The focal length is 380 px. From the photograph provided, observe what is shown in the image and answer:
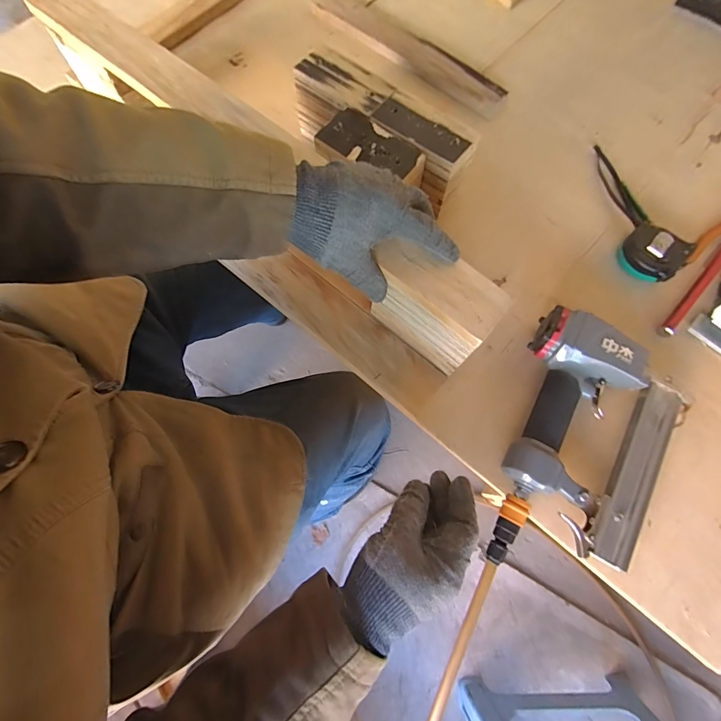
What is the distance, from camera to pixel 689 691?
0.81m

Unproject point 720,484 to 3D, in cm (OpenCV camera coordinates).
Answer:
(38.6, 13.3, 40.8)

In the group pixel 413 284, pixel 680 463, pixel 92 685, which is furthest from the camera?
pixel 680 463

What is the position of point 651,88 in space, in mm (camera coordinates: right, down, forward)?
(449, -420, 588)

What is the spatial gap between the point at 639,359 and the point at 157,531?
0.50 meters

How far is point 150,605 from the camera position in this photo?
33.4cm

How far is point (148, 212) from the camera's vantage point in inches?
10.42

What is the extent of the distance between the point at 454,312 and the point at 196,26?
0.65 metres

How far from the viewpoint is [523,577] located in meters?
0.90

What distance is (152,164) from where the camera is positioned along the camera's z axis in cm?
25.2

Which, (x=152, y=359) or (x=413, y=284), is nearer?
(x=413, y=284)

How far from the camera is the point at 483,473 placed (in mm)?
422

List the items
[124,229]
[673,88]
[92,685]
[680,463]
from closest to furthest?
[92,685], [124,229], [680,463], [673,88]

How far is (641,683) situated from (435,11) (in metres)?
1.37

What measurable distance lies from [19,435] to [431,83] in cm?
65.6

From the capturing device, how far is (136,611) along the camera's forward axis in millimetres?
326

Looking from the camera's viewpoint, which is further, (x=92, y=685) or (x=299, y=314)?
(x=299, y=314)

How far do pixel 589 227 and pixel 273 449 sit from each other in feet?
1.66

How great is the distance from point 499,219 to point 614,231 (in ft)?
0.49

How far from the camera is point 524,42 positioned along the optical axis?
0.61 metres

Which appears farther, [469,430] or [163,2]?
[163,2]

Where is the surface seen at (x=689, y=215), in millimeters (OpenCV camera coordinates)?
(437, -193, 507)

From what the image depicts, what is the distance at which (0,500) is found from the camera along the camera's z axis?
0.660 feet
